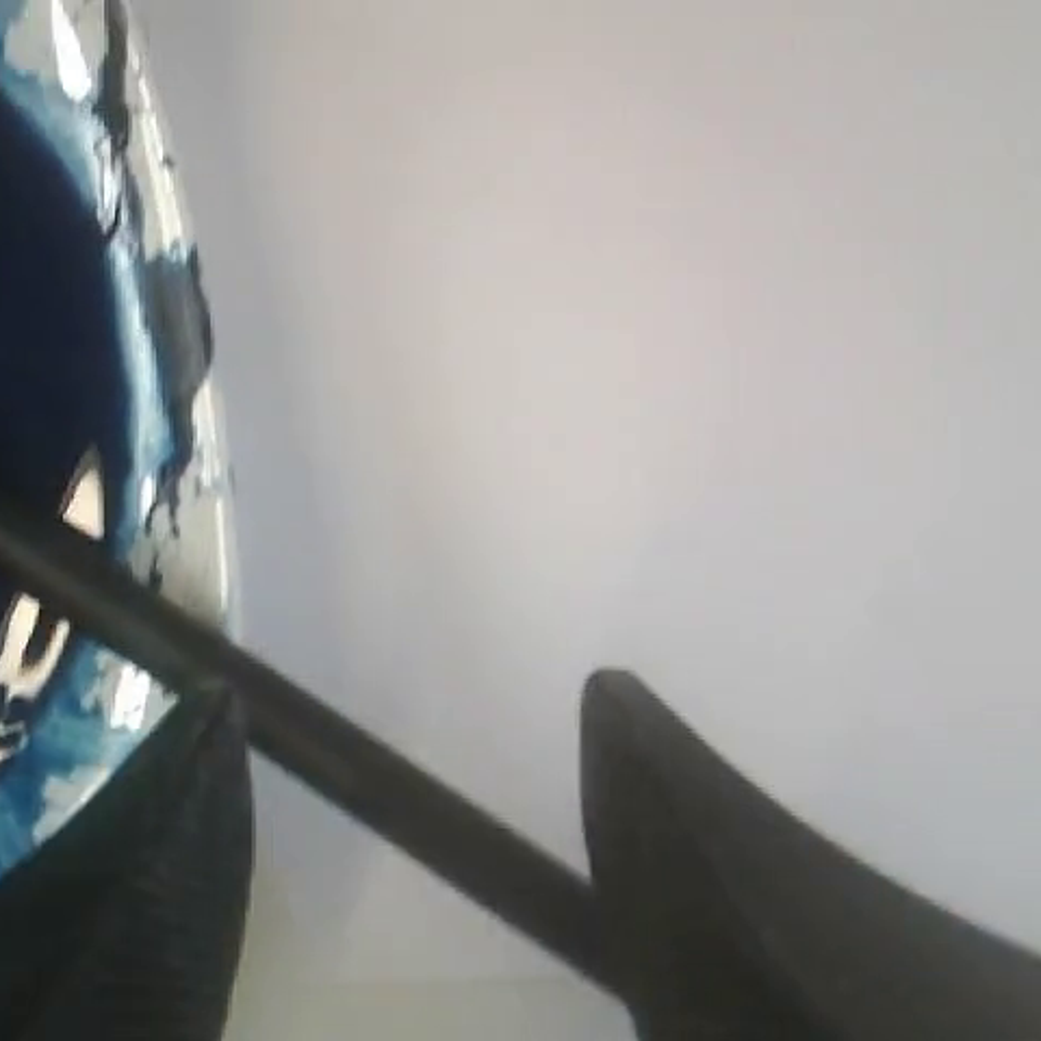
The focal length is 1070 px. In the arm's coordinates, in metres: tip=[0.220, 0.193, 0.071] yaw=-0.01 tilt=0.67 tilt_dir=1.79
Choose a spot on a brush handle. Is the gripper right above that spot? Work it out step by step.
Brush handle: at (48, 558)
Spot straight below the gripper: (458, 782)
Error right in the image ~ -0.068 m
Error up in the image ~ 0.035 m
Image right, in the arm's axes = (cos(yaw), sin(yaw)) = (cos(-0.01), sin(-0.01)) = (1.000, -0.010)
Image up, in the arm's axes = (-sin(yaw), cos(yaw)) = (0.010, 1.000)
Move = error right * image right + error up * image up = -0.068 * (1.000, -0.010) + 0.035 * (0.010, 1.000) = (-0.068, 0.036) m
New position = tip + move = (0.220, 0.193) + (-0.068, 0.036) = (0.152, 0.229) m
Distance to move = sqrt((-0.068)**2 + 0.036**2) = 0.077 m
Lined up (within 0.02 m)? 0.077 >= 0.02, so no
